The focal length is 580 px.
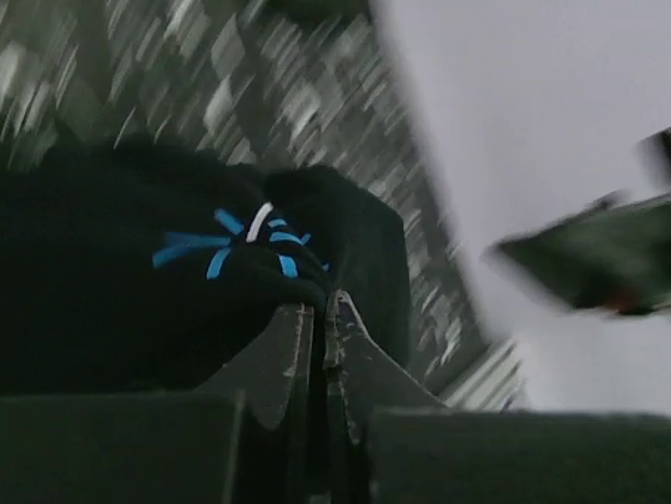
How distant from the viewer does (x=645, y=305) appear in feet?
1.251

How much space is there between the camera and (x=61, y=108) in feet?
1.275

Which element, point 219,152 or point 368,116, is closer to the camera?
point 219,152

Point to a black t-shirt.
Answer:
[76,294]

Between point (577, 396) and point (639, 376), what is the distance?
0.323ft

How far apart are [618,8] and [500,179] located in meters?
0.271

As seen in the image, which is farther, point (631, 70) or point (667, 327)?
point (667, 327)

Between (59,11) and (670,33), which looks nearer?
(59,11)

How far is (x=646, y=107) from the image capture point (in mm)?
722

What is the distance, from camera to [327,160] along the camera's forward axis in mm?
608

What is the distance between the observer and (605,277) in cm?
41.0

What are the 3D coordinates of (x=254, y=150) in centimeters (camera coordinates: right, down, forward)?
(-7.4, -9.4, 52.7)

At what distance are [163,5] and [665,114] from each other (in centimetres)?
60.8

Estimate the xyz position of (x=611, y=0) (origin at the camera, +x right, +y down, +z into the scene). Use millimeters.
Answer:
(349, -318, 713)

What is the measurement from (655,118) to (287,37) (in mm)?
475

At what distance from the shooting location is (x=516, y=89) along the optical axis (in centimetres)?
81.0

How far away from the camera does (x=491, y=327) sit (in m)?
0.835

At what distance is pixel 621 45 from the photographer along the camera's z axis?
719 millimetres
